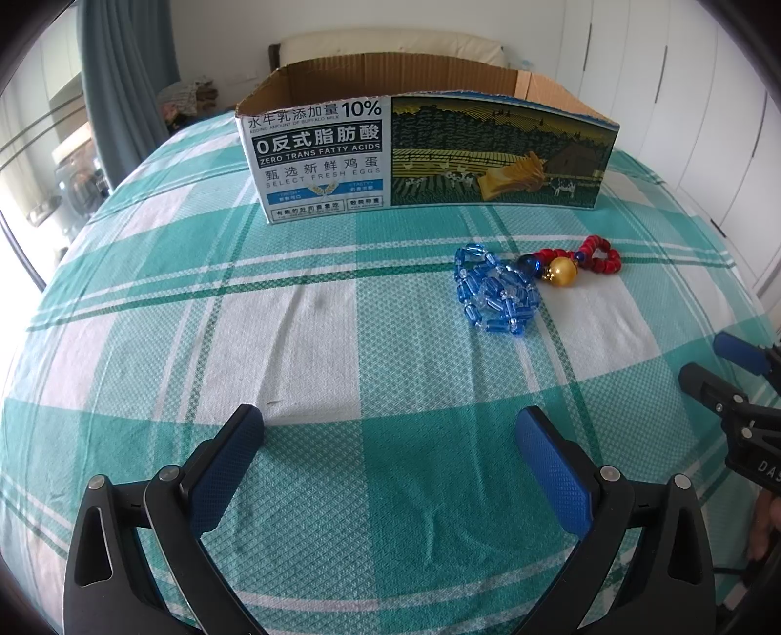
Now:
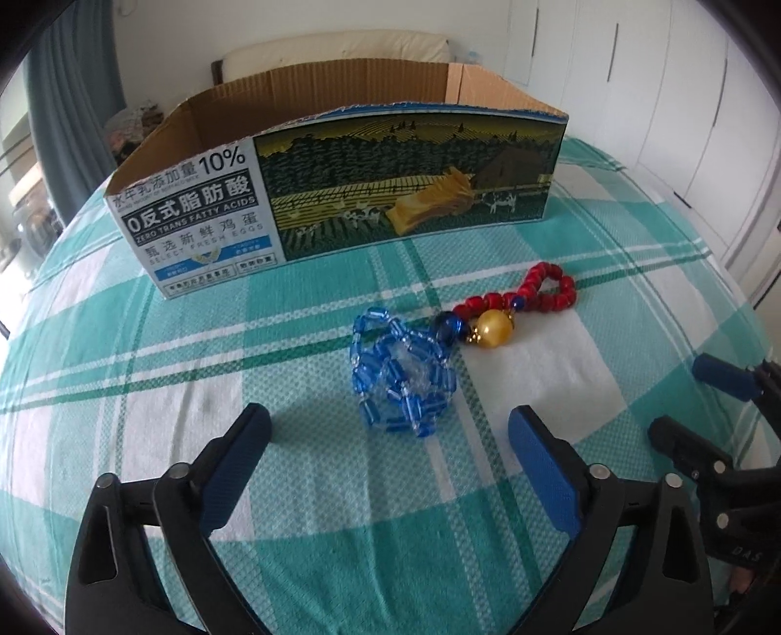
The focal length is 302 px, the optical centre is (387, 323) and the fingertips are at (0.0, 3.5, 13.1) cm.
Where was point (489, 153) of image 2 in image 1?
[559, 146]
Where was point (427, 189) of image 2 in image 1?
[511, 166]
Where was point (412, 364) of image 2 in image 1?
[505, 284]
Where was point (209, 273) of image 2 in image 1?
[319, 204]
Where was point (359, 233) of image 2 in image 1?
[454, 192]
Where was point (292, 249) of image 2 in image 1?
[398, 195]
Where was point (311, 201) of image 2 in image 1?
[424, 157]
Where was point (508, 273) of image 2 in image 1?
[569, 241]
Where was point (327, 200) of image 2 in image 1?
[436, 159]
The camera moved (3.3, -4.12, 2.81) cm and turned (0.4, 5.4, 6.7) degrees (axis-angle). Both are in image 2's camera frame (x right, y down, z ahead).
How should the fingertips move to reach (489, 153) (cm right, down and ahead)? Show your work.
In image 1: (559, 146)
Lens distortion: too large to triangulate
Depth by eye: about 14.3 cm
Right of the camera: about 5.7 cm
Down from the camera: about -9.5 cm
Offset = (right, down, depth) - fingertips = (5.7, -9.5, 14.3) - (0.0, 3.5, 13.1) = (5.7, -13.0, 1.2) cm
If I closed now, would that point be between the fingertips? no
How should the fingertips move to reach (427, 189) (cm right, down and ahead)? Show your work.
In image 1: (511, 166)
Lens distortion: too large to triangulate
Depth by eye: about 15.4 cm
Right of the camera: about 2.2 cm
Down from the camera: about -7.4 cm
Offset = (right, down, depth) - fingertips = (2.2, -7.4, 15.4) - (0.0, 3.5, 13.1) = (2.2, -10.9, 2.3) cm
If I closed now, would that point be between the fingertips? no
